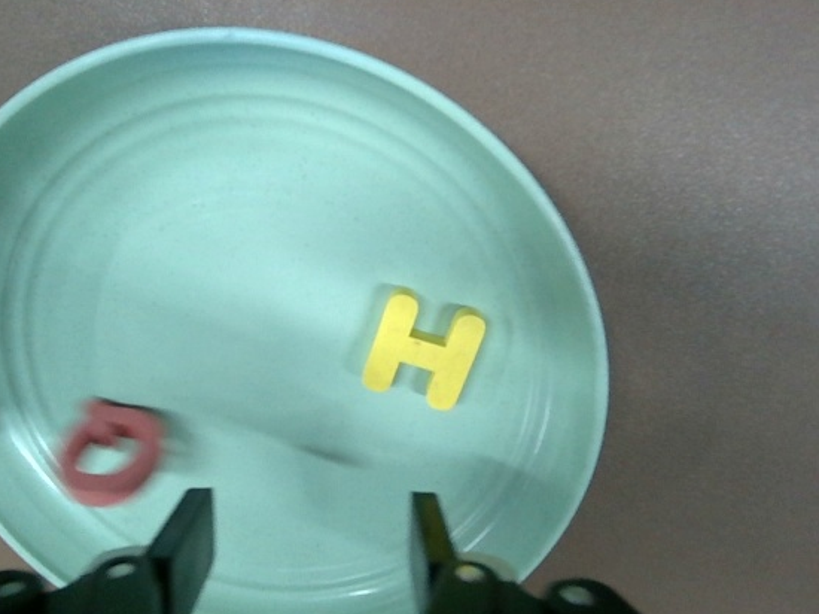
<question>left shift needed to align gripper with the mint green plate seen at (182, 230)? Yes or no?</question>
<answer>yes</answer>
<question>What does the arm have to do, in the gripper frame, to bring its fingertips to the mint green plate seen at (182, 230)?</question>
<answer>left 4 cm / up 9 cm / forward 1 cm</answer>
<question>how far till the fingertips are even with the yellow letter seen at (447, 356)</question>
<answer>1 cm</answer>
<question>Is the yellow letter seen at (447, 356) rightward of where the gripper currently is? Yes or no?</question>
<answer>yes</answer>
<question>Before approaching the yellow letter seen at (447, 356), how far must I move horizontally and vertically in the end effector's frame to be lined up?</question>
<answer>right 4 cm / up 5 cm</answer>
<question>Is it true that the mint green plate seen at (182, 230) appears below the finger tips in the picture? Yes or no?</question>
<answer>no</answer>
